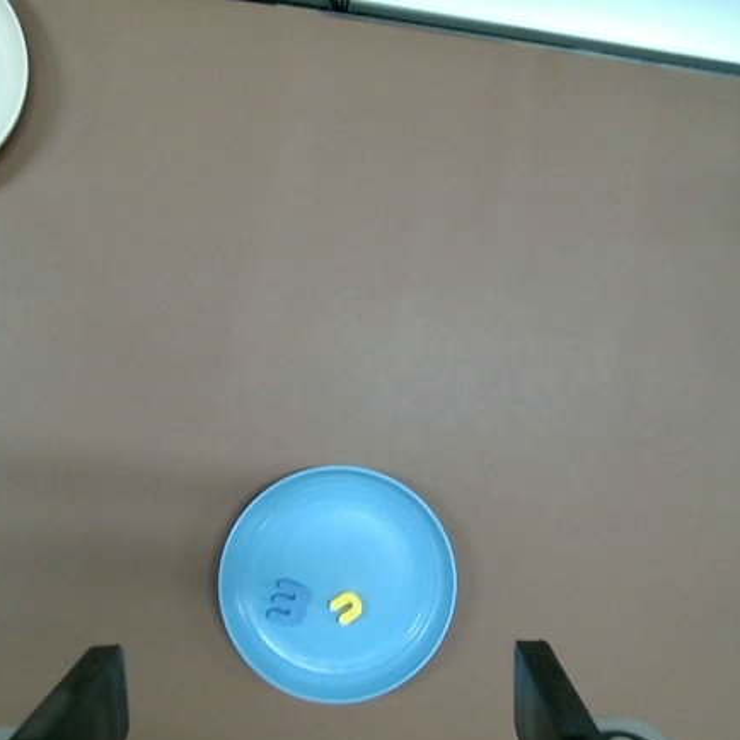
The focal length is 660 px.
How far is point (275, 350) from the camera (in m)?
0.566
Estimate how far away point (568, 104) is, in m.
0.579
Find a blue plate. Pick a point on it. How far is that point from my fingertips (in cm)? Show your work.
Where the fingertips would meet: pixel (321, 652), depth ~ 16.4 cm
Blue plate: pixel (336, 580), depth ~ 56.1 cm
Ahead = object depth - fingertip depth = 56.1 - 16.4 = 39.7 cm
Right of the fingertips ~ -1.4 cm
Down from the fingertips ~ 8.4 cm
Straight-line distance = sqrt(ahead**2 + right**2 + down**2) = sqrt(39.7**2 + (-1.4)**2 + 8.4**2) = 40.6 cm
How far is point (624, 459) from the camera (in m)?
0.578
